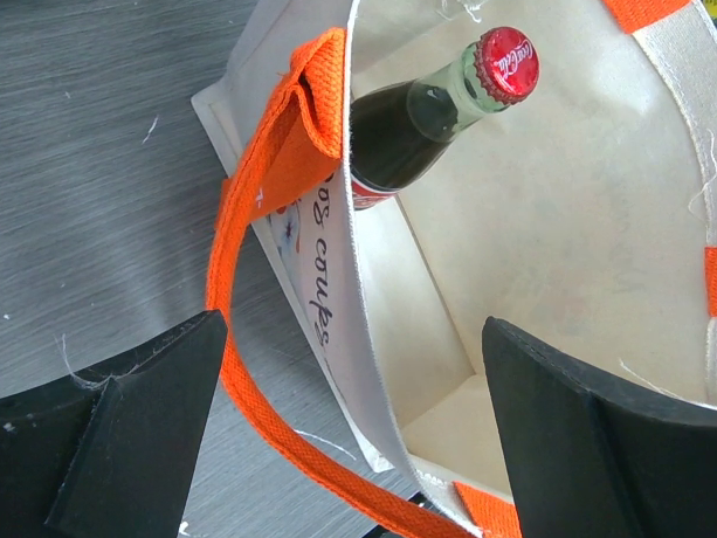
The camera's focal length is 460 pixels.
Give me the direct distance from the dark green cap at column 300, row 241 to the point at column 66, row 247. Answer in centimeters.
no dark green cap in this image
The red cap — depth? Answer in centimeters.
~16.2 cm
What is the distance between the camera and the point at column 322, row 408? Answer in centimeters.
~38.1 cm
